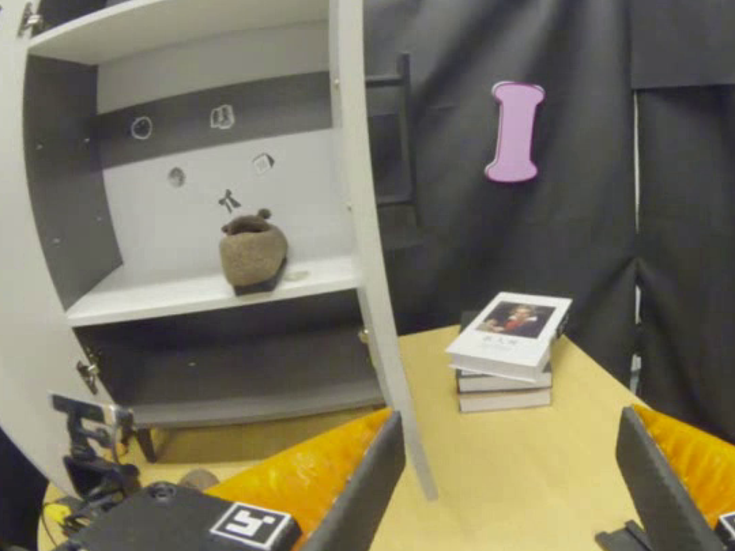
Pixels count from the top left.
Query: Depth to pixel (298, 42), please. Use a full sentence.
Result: The z-distance from the camera to pixel (298, 42) is 713 millimeters.
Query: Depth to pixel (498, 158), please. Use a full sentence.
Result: The z-distance from the camera to pixel (498, 158) is 1084 millimeters.
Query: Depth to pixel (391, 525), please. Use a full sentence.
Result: The z-distance from the camera to pixel (391, 525) is 506 millimeters.
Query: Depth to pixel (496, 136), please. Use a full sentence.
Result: The z-distance from the camera to pixel (496, 136) is 1064 millimeters.
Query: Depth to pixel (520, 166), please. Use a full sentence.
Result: The z-distance from the camera to pixel (520, 166) is 1091 millimeters.
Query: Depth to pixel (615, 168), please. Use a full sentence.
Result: The z-distance from the camera to pixel (615, 168) is 1072 millimeters.
